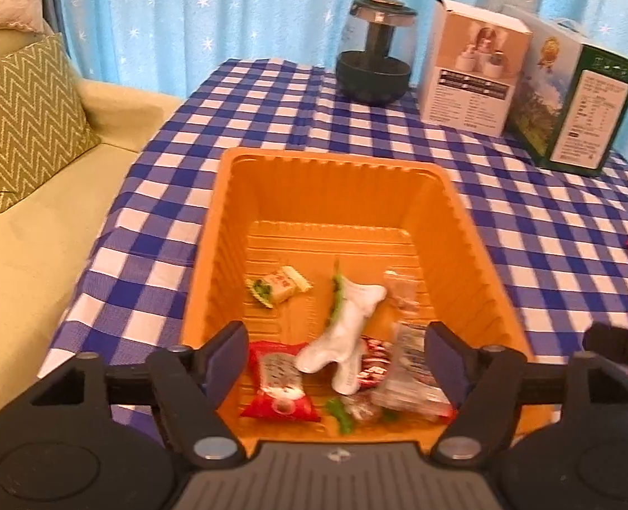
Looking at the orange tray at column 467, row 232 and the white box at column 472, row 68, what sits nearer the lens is the orange tray.
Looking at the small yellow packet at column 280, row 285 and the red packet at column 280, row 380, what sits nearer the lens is the red packet.
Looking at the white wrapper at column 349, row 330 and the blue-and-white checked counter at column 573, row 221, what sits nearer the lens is the white wrapper.
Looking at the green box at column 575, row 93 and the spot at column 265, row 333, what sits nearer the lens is the spot at column 265, row 333.
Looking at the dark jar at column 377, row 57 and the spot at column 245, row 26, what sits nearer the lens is the dark jar at column 377, row 57.
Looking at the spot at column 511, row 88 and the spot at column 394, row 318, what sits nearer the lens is the spot at column 394, row 318.
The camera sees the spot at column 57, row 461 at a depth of 53 millimetres.
